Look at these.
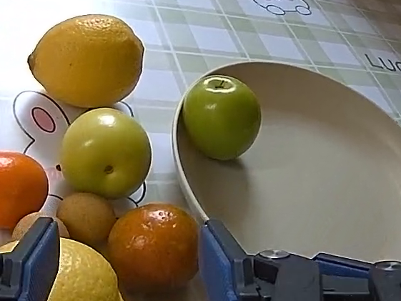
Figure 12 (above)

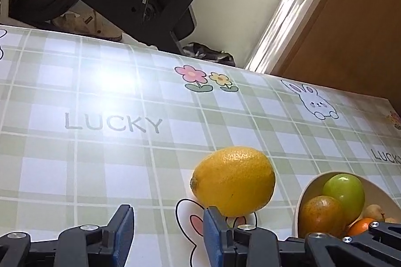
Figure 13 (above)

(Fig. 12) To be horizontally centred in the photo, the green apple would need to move right.
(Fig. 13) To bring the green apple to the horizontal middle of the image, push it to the left.
